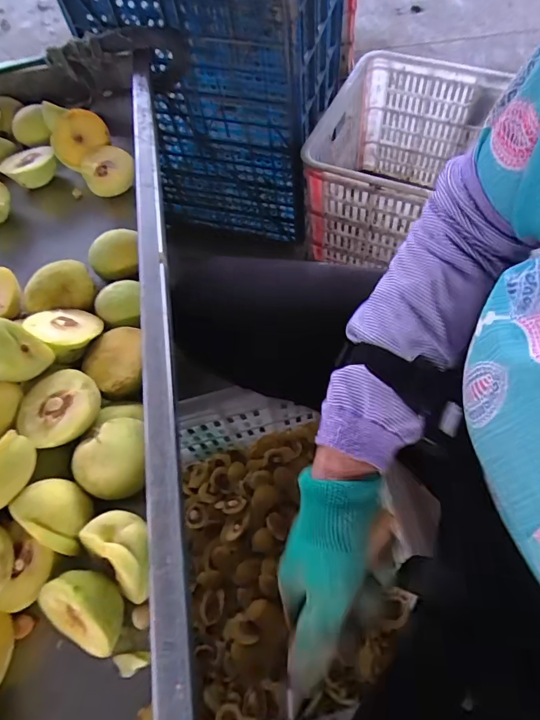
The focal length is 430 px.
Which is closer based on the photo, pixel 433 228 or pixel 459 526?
pixel 433 228

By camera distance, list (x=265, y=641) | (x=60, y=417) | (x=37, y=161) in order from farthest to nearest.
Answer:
(x=265, y=641)
(x=37, y=161)
(x=60, y=417)

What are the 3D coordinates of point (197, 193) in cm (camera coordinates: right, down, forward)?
(-14.1, -32.8, 82.1)

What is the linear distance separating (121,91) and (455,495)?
2.071 ft

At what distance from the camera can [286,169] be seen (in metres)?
0.71

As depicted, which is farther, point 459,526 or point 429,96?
point 429,96

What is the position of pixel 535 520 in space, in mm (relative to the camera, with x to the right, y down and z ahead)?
(133, 78, 223)

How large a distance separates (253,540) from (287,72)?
63.3 centimetres

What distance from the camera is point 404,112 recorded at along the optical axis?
2.588 feet

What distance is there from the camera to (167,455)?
318mm

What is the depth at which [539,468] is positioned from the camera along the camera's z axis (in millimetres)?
212

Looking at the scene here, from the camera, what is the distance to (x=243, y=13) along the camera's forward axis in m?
0.49

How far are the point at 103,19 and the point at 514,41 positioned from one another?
42.34 inches

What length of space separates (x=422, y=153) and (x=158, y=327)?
760 mm

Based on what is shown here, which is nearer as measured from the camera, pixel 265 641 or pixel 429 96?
pixel 265 641

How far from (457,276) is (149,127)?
37.6 cm

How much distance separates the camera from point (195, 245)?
36.18 inches

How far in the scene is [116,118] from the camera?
1.891 ft

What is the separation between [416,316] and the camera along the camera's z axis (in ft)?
0.98

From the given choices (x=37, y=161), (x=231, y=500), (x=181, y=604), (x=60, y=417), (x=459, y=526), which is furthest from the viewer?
(x=231, y=500)

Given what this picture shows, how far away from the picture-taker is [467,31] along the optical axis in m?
1.06

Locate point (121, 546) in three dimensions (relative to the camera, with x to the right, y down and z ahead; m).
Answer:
(-0.090, 0.112, 0.290)

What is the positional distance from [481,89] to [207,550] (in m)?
0.85
